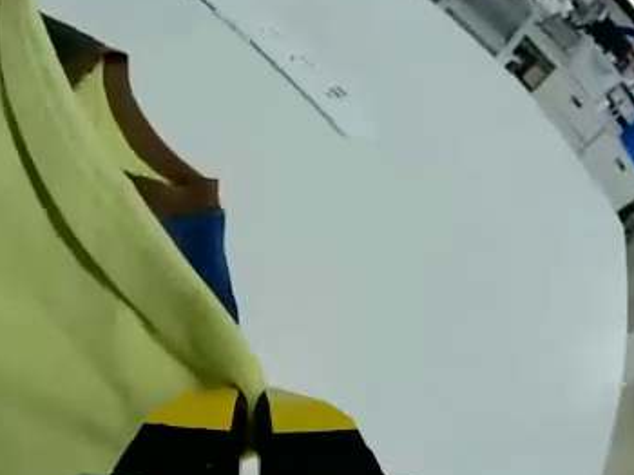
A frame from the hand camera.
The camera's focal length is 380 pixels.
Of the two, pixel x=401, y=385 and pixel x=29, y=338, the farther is pixel x=401, y=385.
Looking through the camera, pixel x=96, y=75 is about 19.2 cm away.
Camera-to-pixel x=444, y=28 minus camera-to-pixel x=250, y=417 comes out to 49.5 cm.
